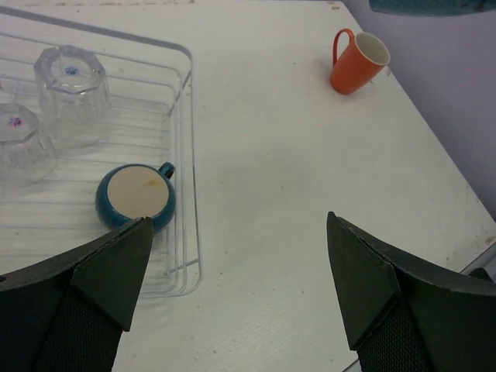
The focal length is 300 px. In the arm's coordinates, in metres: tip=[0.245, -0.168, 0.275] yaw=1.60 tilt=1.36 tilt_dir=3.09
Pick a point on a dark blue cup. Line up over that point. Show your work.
Dark blue cup: pixel (136, 198)
Where the gripper would land: (168, 306)
Offset right in the picture ≈ -0.056 m
Offset up in the picture ≈ 0.092 m
Picture right, in the arm's axes = (cos(yaw), sin(yaw)) = (cos(1.60), sin(1.60)) = (-0.029, 1.000)
Picture up, in the arm's axes = (-sin(yaw), cos(yaw)) = (-1.000, -0.029)
Move = offset right × picture right + offset up × picture up = -0.056 × (-0.029, 1.000) + 0.092 × (-1.000, -0.029) = (-0.090, -0.059) m
Goal = tip + move = (0.245, -0.168) + (-0.090, -0.059) = (0.155, -0.227) m
Distance to move = √((-0.090)² + (-0.059)²) = 0.108 m
Lined up already (within 0.02 m)? 0.108 ≥ 0.02, so no
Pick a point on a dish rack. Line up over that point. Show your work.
Dish rack: pixel (190, 154)
Where the gripper would land: (168, 306)
Offset right in the picture ≈ 0.002 m
Offset up in the picture ≈ 0.214 m
Picture right, in the arm's axes = (cos(yaw), sin(yaw)) = (cos(1.60), sin(1.60)) = (-0.029, 1.000)
Picture up, in the arm's axes = (-sin(yaw), cos(yaw)) = (-1.000, -0.029)
Move = offset right × picture right + offset up × picture up = 0.002 × (-0.029, 1.000) + 0.214 × (-1.000, -0.029) = (-0.214, -0.004) m
Goal = tip + move = (0.245, -0.168) + (-0.214, -0.004) = (0.031, -0.172) m
Distance to move = √((-0.214)² + (-0.004)²) = 0.214 m
Lined up already (within 0.02 m)? 0.214 ≥ 0.02, so no
